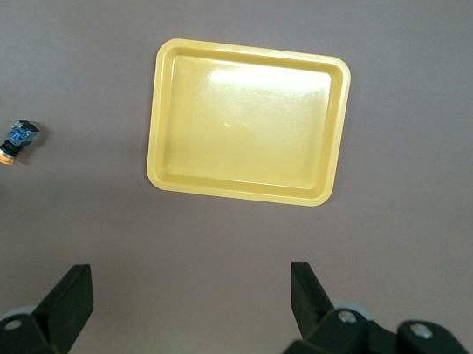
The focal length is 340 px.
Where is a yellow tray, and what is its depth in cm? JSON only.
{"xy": [248, 119], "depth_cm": 61.0}
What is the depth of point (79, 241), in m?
0.647
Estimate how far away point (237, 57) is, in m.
0.588
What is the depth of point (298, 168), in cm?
62.1
